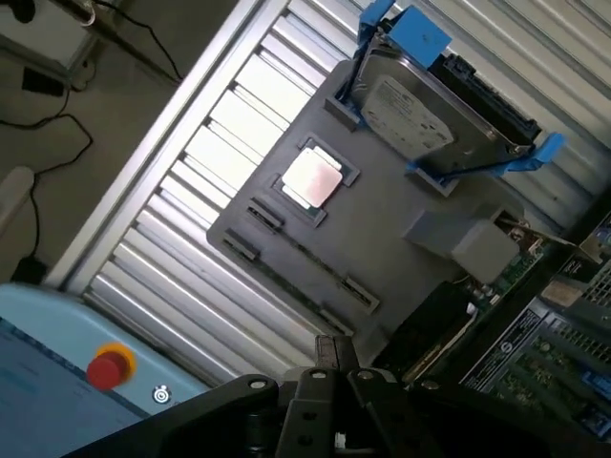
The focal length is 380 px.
point (278, 117) camera depth: 34.3cm
Distance (point (413, 343), point (588, 331)): 13.4cm
point (130, 416) camera distance: 33.7cm
farther from lens, point (36, 58) or point (419, 359): Point (36, 58)
